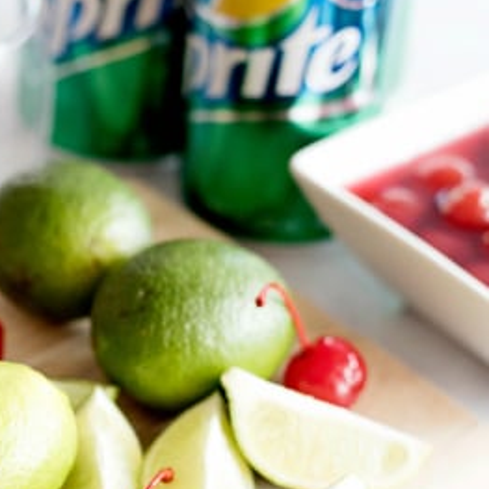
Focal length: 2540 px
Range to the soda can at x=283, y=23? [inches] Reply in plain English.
The soda can at x=283, y=23 sits about 29.1 inches away.
